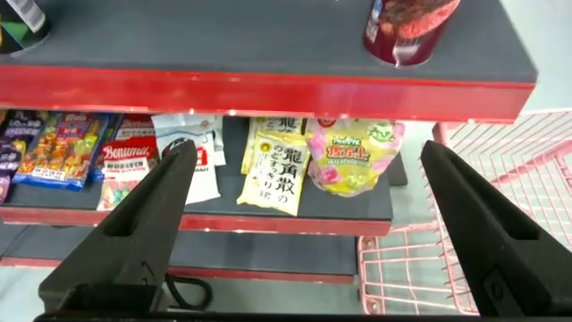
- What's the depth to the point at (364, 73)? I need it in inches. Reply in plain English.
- It's roughly 10.2 inches from the lens.
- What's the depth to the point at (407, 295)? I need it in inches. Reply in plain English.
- It's roughly 40.7 inches from the lens.
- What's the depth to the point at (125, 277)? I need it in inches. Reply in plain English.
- It's roughly 2.7 inches from the lens.
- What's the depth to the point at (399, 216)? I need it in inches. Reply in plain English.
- It's roughly 46.7 inches from the lens.
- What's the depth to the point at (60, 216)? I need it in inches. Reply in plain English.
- It's roughly 25.9 inches from the lens.
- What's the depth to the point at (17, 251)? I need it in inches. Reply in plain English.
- It's roughly 40.0 inches from the lens.
